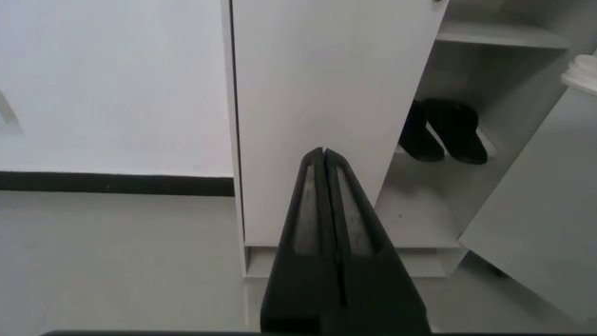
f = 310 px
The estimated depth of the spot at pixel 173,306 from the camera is 74.8 cm.
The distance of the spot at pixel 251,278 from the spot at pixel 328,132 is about 49.5 cm.
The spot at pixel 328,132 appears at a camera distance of 51.5 cm.
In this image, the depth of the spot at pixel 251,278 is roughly 81.7 cm.
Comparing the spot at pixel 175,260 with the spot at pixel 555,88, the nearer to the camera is the spot at pixel 555,88.
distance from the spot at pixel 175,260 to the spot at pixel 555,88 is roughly 92.1 cm
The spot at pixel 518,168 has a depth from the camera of 60.2 cm.
